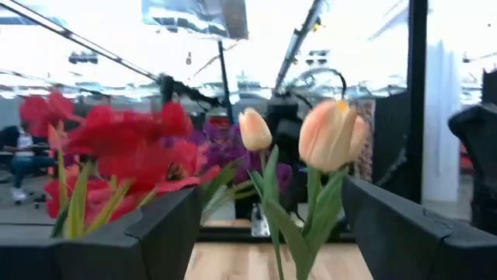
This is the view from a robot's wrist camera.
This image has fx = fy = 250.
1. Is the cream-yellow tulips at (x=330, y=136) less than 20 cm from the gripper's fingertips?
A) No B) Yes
B
